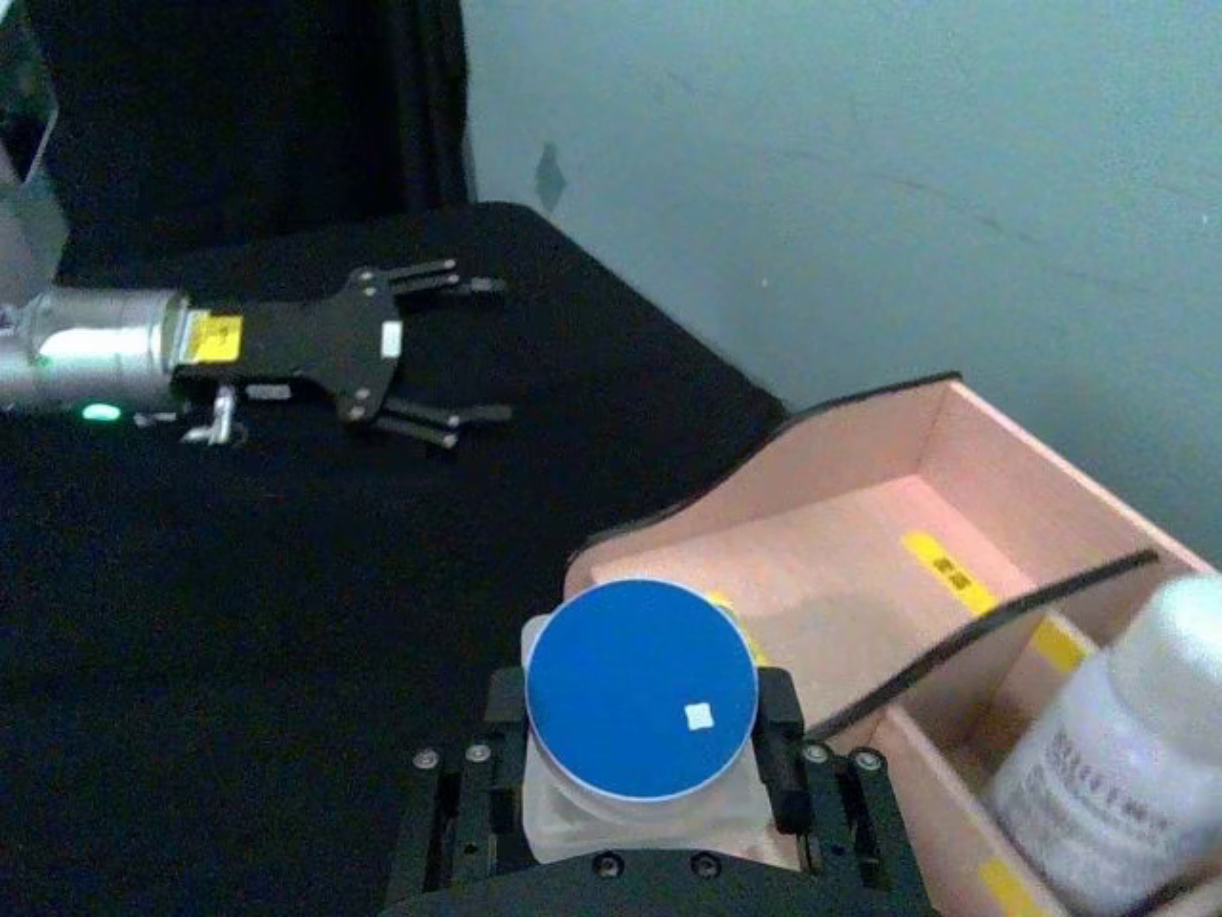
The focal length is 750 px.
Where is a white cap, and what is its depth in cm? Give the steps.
Position in the image: (1165, 663)
Endpoints: (1165, 585), (1165, 738)
Apparent size = 738 - 585 = 153 px
Actual size ~ 3.4 cm
Distance from the camera = focal length * actual size / apparent size = 750 * 3.4 / 153 = 16.7 cm
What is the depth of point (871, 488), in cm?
35.8
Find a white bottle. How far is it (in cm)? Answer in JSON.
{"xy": [1104, 793], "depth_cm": 18.0}
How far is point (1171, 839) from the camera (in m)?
0.18
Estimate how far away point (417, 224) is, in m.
0.79
